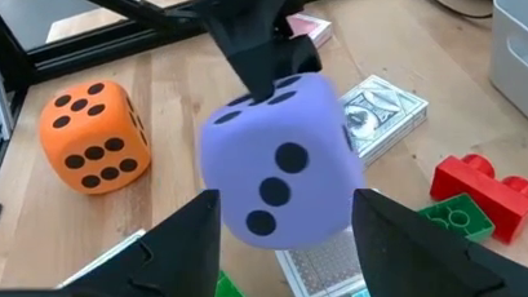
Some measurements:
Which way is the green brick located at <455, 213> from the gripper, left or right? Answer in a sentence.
To reach the green brick located at <455, 213>, the hand has to go right.
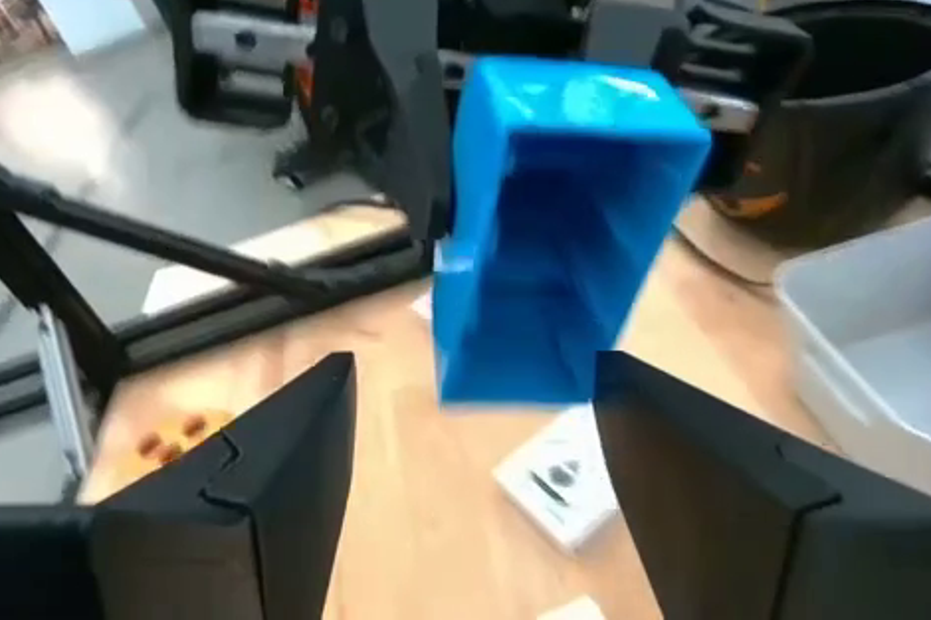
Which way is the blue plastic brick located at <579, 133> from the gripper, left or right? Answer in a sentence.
To reach the blue plastic brick located at <579, 133>, the hand has to go right.
